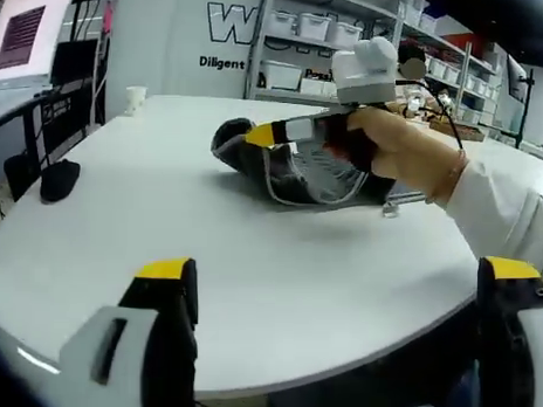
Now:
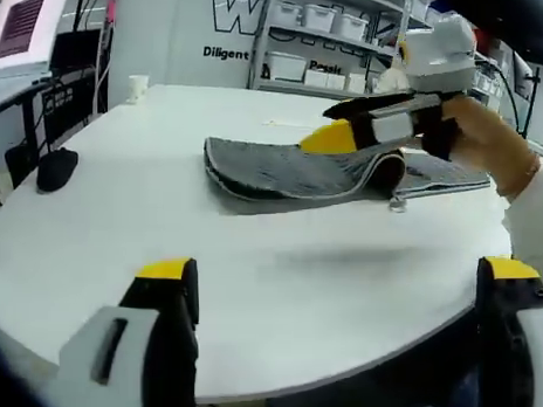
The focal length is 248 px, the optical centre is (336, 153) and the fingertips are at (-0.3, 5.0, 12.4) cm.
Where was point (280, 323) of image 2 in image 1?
[277, 320]
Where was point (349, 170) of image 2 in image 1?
[342, 177]
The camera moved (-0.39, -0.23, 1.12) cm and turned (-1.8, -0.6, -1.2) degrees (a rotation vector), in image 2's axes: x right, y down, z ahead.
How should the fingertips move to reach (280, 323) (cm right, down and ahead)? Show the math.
Match in image 1: (277, 320)
Lens distortion: large, but it mostly cancels out here
Corrected for the turn = (277, 320) rotated by (1.8, 0.6, 1.2) degrees = (278, 307)
Shift in y = 307 − 323 = -16 px
Pixels from centre = 307 − 153 = 154 px
Depth = (focal length × move down − pixels from centre × move ahead) ÷ shift = (248 × (-0.23) − 154 × 1.12) ÷ (-16) = (-57.04 − 172.48) ÷ (-16) = -229.52 ÷ (-16) = 14.3 cm
Right of the camera ≈ -4.0 cm
Down from the camera ≈ 12.1 cm
From the fingertips = (right, down, depth) − fingertips = (-4.0, 12.1, 14.3) − (-0.3, 5.0, 12.4) = (-3.7, 7.1, 1.9) cm
If I closed now, would that point be between the fingertips? no
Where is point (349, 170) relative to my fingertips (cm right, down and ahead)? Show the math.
Match in image 1: (342, 177)
Lens distortion: small
Corrected for the turn = (342, 177) rotated by (1.8, 0.6, 1.2) degrees = (344, 169)
Shift in x = 344 − 349 = -5 px, too small to triangulate
Depth ≈ 38.7 cm
Right of the camera = (x − centre x) × depth ÷ focal length = (349 − 336) × 38.7 ÷ 248 = 2.0 cm
Down from the camera = (y − centre y) × depth ÷ focal length = (170 − 153) × 38.7 ÷ 248 = 2.7 cm
From the fingertips = (right, down, depth) − fingertips = (2.0, 2.7, 38.7) − (-0.3, 5.0, 12.4) = (2.3, -2.3, 26.3) cm
If I closed now, would that point be between the fingertips? no
